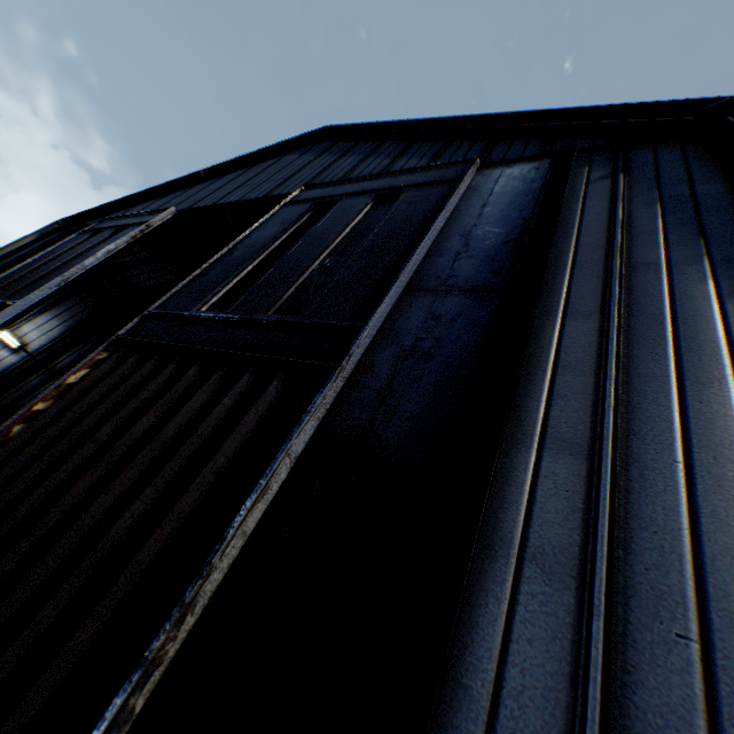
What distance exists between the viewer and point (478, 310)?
171 inches

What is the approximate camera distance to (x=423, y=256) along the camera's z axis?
563 cm

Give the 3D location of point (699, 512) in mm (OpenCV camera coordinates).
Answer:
(2103, 919, 2324)

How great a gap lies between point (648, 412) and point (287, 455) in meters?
3.02

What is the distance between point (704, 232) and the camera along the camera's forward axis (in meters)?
4.24

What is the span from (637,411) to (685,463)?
19.5 inches

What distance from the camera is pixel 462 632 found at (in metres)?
2.22

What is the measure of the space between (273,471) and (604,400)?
2887mm

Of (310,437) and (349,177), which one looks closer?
(310,437)

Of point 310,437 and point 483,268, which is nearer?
point 310,437

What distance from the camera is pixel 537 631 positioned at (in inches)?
83.8

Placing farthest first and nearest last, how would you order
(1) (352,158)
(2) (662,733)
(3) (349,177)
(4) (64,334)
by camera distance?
(4) (64,334) > (1) (352,158) > (3) (349,177) > (2) (662,733)

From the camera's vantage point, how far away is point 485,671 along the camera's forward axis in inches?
81.4

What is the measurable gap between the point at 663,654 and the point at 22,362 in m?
23.6

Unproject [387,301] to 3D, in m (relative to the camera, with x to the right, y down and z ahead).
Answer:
(0.26, -0.85, 4.74)

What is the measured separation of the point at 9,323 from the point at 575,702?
48.4 ft

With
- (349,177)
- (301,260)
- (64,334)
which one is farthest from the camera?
(64,334)

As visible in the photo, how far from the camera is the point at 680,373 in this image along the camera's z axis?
3049 millimetres

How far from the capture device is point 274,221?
332 inches

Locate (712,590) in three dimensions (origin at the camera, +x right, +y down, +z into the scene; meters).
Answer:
(1.93, 1.24, 2.05)

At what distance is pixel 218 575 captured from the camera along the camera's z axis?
2824mm

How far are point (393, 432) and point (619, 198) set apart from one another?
16.1 feet

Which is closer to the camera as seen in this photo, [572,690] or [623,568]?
[572,690]
